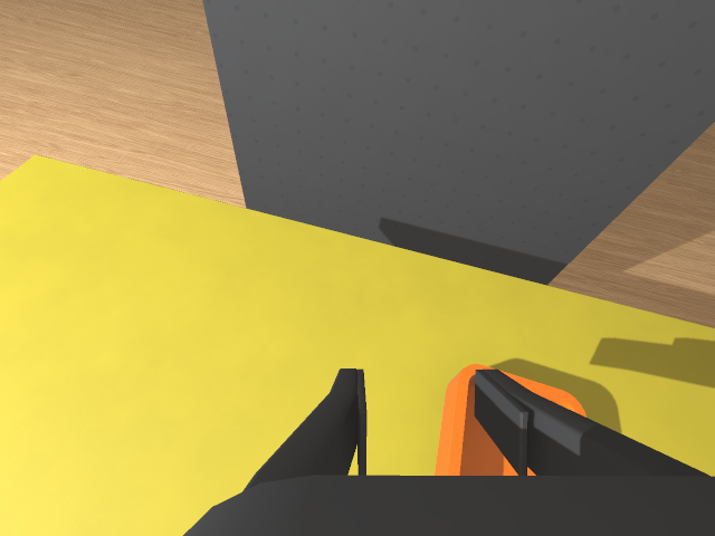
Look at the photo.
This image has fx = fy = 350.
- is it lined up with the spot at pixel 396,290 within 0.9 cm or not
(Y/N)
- N
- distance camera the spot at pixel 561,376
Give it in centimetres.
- 25.5 cm
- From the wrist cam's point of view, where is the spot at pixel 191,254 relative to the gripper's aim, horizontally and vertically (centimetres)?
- Left 15.5 cm, up 5.0 cm
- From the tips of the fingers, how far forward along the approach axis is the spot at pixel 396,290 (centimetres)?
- 16.2 cm
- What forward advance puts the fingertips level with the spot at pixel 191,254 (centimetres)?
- 16.3 cm
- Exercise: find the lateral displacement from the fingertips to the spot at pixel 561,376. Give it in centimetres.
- Right 12.9 cm
